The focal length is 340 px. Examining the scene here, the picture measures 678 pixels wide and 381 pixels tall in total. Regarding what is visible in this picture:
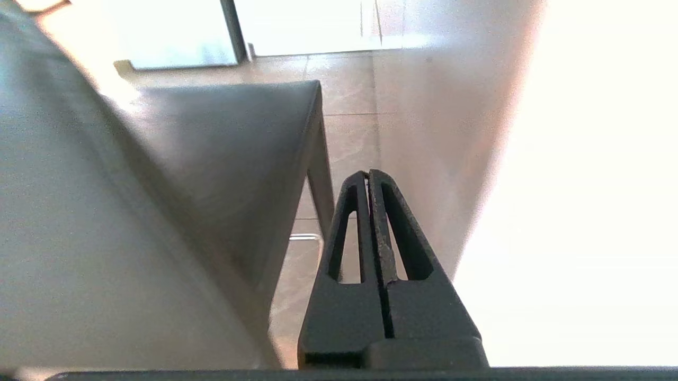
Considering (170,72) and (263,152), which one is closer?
(263,152)

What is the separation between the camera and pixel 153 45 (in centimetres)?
182.5

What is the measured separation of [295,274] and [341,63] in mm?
1324

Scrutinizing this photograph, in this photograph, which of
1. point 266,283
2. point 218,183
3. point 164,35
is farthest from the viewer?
point 164,35

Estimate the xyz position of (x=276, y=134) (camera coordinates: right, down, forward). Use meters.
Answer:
(-0.080, -0.073, 0.418)

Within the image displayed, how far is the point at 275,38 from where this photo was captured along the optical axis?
1.857m

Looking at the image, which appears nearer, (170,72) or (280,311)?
(280,311)

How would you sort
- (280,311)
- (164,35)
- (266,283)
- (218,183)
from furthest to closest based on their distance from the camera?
(164,35) → (280,311) → (218,183) → (266,283)

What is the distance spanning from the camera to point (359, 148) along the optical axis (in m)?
1.355

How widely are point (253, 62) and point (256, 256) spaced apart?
1874 mm

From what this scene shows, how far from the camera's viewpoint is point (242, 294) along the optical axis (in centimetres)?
23.3

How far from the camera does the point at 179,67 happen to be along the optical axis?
1919 mm

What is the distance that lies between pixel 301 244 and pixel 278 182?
68.7cm

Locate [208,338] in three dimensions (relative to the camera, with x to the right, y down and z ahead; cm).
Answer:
(-8.3, 9.0, 21.3)

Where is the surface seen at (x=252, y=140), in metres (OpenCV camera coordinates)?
(-0.107, -0.065, 0.410)

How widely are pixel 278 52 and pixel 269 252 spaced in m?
1.849

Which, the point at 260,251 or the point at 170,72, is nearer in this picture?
the point at 260,251

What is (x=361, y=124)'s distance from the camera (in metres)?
1.477

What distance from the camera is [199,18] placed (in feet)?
5.650

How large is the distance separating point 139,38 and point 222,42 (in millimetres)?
451

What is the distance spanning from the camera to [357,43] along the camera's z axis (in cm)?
188.3

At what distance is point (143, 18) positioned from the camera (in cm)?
173.0

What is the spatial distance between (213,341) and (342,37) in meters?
1.899
